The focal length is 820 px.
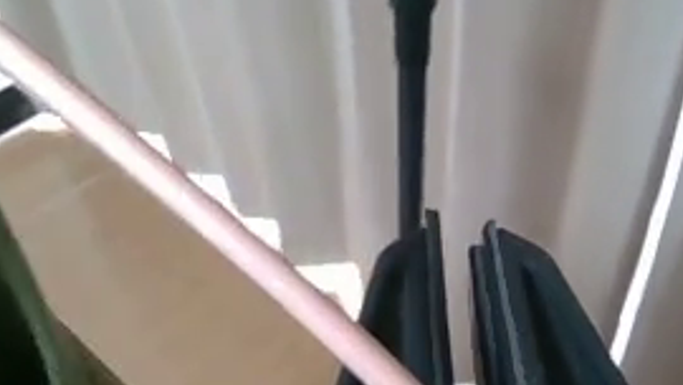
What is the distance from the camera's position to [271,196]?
54.85 inches

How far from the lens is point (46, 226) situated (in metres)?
1.720

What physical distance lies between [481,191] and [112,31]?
0.844 meters

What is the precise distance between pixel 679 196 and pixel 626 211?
81 millimetres

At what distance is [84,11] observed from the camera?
154.9cm

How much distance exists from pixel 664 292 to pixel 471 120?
26.7 centimetres

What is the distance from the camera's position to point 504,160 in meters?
0.908

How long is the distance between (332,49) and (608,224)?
0.398 meters

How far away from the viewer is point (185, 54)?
4.371ft

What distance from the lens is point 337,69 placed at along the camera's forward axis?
1042 mm

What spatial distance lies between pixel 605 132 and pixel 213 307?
2.983ft

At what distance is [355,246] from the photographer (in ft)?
4.263

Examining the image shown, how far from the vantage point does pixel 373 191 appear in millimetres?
1151

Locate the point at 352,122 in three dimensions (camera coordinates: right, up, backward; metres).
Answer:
(0.018, 0.086, -1.085)

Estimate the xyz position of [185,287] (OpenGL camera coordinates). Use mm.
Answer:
(-286, -182, -1547)

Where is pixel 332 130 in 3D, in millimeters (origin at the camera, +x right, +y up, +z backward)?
(-9, 82, -1162)

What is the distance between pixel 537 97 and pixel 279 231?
685 mm

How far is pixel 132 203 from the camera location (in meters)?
1.730
